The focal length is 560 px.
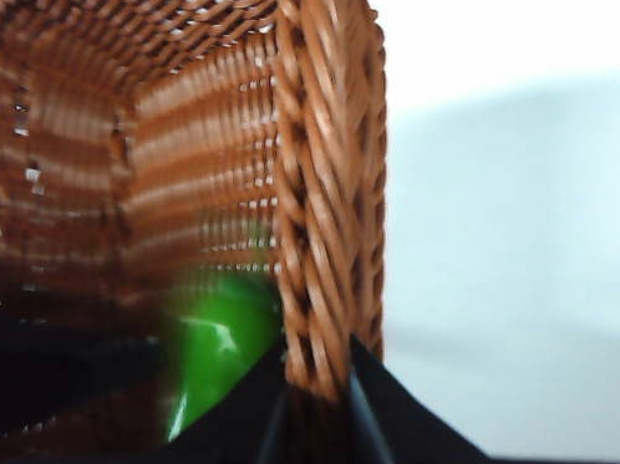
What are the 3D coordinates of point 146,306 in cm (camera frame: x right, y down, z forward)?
(-6.9, 3.1, 23.6)

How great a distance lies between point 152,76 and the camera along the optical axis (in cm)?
25.3

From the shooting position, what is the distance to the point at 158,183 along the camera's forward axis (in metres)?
0.248

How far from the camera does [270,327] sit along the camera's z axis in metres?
0.189

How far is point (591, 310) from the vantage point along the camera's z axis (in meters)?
0.285

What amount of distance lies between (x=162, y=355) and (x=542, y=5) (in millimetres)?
346

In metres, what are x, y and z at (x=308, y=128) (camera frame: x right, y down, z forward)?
(0.000, -0.021, 0.112)

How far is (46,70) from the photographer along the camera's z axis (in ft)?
0.798

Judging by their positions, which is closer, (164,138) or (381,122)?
(381,122)

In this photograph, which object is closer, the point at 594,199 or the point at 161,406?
the point at 161,406

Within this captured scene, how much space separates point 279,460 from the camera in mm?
102

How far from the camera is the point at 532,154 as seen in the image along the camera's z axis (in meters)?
0.343

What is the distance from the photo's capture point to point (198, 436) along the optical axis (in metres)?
0.085

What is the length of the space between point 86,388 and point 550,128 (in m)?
0.294

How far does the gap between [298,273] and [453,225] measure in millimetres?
257

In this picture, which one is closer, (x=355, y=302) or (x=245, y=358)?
(x=355, y=302)

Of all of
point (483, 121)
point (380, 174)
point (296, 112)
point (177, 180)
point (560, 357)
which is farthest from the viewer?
point (483, 121)

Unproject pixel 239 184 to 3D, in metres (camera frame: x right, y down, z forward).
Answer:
(-0.027, -0.018, 0.217)

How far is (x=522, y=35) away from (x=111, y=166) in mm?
291

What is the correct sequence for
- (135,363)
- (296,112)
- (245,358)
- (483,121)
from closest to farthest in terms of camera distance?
(296,112) → (245,358) → (135,363) → (483,121)

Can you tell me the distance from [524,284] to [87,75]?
0.244 meters

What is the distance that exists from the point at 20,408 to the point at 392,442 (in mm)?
161

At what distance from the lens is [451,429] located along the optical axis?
90 mm
